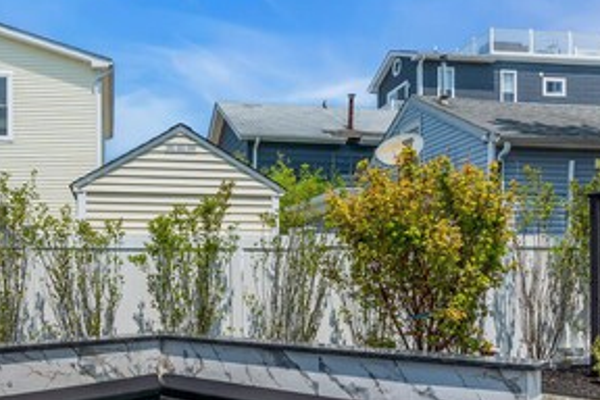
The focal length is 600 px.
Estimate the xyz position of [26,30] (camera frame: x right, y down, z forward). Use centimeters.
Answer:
(-531, -331, 1134)

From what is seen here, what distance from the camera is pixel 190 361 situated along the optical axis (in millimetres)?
5082

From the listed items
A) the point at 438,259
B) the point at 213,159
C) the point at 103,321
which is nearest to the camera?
the point at 438,259

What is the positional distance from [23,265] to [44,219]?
2.05 ft

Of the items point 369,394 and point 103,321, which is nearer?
point 369,394

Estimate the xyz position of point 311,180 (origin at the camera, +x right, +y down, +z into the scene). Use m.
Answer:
(0.18, -0.51, 18.16)

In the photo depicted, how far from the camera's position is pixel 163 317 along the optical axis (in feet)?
23.6

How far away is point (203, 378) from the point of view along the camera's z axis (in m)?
4.94

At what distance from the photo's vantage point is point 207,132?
77.9ft

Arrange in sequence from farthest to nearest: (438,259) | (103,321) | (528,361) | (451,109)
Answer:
(451,109), (103,321), (438,259), (528,361)

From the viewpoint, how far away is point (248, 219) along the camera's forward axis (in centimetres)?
933

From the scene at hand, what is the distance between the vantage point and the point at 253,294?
7.60 metres

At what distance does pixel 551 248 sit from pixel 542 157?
6.36 metres

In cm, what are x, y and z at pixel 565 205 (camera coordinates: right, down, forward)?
(344, 15, 924)

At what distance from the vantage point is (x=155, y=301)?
283 inches

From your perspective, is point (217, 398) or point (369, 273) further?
point (369, 273)

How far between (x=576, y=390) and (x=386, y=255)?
2.98 meters

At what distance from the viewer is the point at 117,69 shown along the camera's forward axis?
1306cm

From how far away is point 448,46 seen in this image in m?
25.1

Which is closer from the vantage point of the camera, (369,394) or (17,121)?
(369,394)

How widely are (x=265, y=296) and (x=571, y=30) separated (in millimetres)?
23277

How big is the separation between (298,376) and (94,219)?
5.23 metres

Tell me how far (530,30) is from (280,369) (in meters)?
24.6
